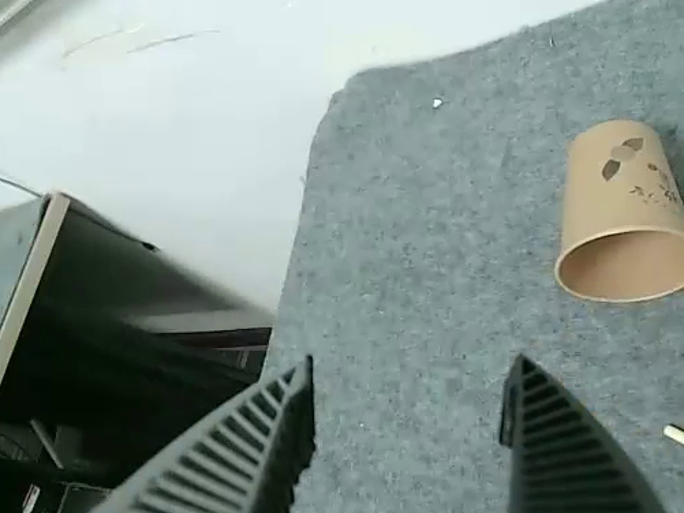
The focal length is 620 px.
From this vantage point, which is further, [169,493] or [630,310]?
[630,310]

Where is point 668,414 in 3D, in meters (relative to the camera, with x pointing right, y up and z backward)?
(0.168, -0.081, -0.317)

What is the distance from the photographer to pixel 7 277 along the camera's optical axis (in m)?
0.951

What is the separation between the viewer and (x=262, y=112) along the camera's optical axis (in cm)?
67.8

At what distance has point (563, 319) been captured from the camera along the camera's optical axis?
0.372 meters

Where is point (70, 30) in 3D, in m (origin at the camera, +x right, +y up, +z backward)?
(-0.263, 0.219, -0.612)

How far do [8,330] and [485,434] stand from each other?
794 millimetres

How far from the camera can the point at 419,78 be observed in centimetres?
51.3

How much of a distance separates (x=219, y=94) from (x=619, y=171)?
0.442 m

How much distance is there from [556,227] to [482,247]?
0.051m

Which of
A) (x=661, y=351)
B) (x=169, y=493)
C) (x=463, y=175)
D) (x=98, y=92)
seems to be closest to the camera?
(x=169, y=493)

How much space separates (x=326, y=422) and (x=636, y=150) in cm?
27.1

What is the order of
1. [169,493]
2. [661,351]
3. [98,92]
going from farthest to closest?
1. [98,92]
2. [661,351]
3. [169,493]

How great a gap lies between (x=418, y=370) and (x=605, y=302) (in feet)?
0.424

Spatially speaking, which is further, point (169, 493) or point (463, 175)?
point (463, 175)

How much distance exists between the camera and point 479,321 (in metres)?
0.407

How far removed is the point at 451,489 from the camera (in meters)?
0.370

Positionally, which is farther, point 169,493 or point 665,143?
point 665,143

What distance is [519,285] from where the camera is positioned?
1.311ft

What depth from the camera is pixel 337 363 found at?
18.22 inches

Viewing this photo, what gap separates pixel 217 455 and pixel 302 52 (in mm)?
531

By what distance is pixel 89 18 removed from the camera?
58.9 centimetres

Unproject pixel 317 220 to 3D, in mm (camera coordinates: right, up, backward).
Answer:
(-21, 31, -528)
